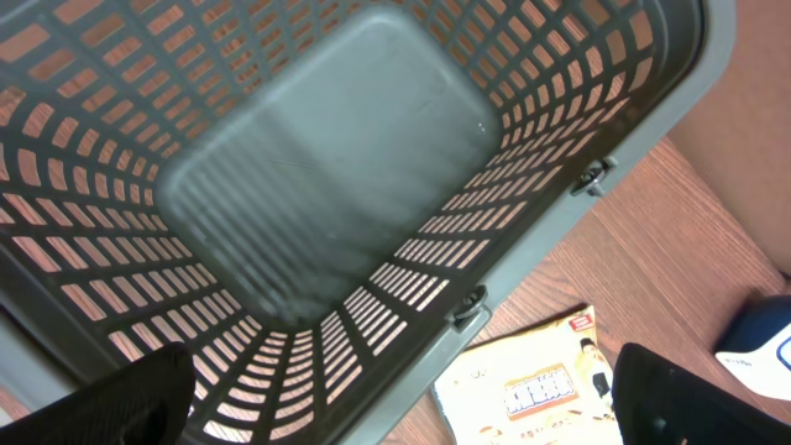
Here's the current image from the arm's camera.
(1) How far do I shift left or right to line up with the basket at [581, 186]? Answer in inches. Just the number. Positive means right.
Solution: +4.0
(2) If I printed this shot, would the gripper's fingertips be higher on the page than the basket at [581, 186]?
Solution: no
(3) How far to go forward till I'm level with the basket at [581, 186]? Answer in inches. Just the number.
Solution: 5.3
